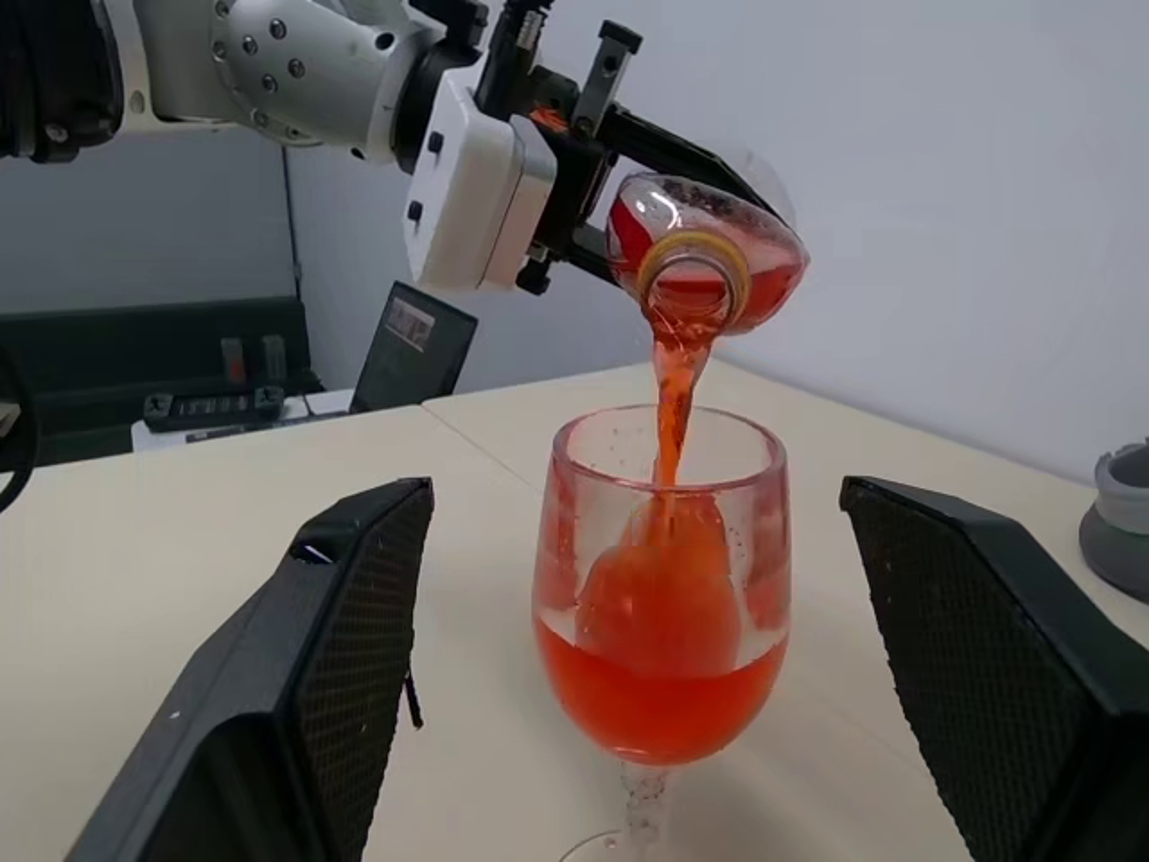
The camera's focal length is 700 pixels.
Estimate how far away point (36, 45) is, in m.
0.210
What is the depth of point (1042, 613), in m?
0.064
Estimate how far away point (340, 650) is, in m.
0.067
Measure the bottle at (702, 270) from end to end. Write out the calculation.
Real size ≈ 5.8 cm
Endpoints: (609, 228), (781, 306)
Size in pixels = √((781 - 609)² + (306 - 228)²) = 189 px
